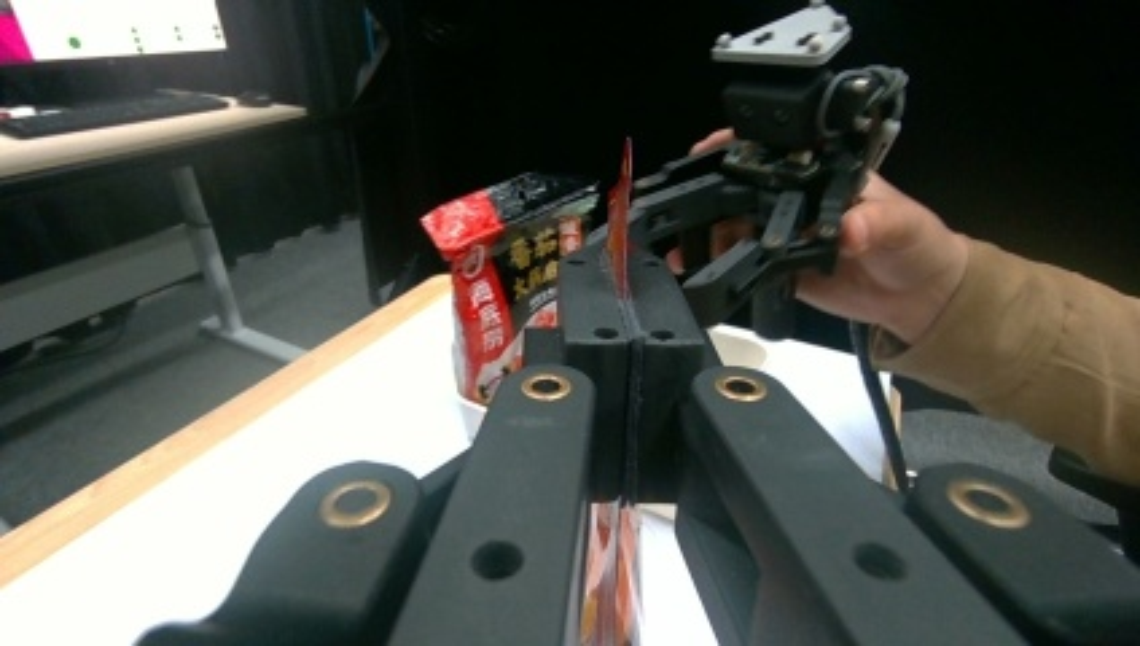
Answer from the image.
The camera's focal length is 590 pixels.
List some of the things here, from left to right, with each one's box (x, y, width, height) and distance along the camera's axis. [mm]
black keyboard: [0, 94, 229, 43], 1374 mm
wooden desk: [0, 102, 307, 259], 1469 mm
wooden desk: [0, 277, 882, 369], 414 mm
red black snack bag: [419, 172, 178, 232], 447 mm

